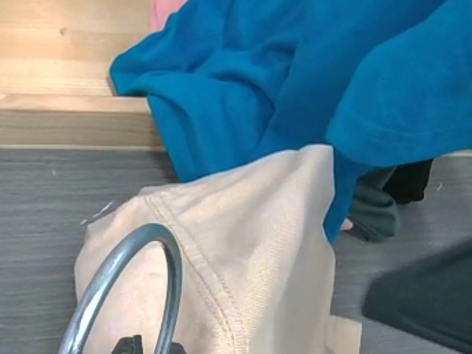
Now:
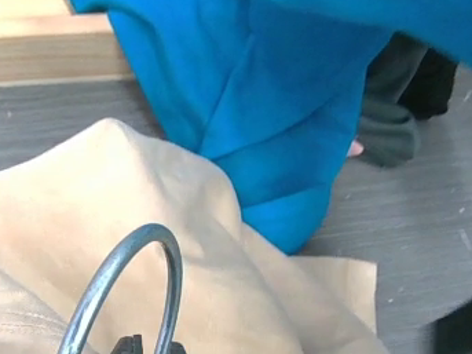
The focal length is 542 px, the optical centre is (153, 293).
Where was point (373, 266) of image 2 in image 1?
[358, 325]
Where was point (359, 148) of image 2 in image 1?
[350, 224]
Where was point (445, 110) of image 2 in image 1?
[421, 198]
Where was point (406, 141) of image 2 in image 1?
[389, 221]
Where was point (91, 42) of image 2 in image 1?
[130, 119]
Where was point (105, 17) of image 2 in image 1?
[144, 100]
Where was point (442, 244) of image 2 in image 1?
hidden
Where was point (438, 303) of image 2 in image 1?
out of view
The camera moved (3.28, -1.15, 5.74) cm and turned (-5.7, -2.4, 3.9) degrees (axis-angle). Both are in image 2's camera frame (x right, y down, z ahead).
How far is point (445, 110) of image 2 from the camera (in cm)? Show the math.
Same point in image 1: (421, 198)
Lens distortion: small
With the camera's turn undone = (421, 198) rotated by (5.7, 2.4, -3.9) degrees = (448, 119)
Shift in y = 119 - 110 = 9 px, too small to triangulate
Depth ≈ 43.5 cm
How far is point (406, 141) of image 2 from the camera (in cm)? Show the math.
Same point in image 1: (389, 221)
Lens distortion: small
With the camera's turn undone = (389, 221) rotated by (5.7, 2.4, -3.9) degrees = (414, 146)
Shift in x = 414 - 406 = 8 px, too small to triangulate
Depth ≈ 38.8 cm
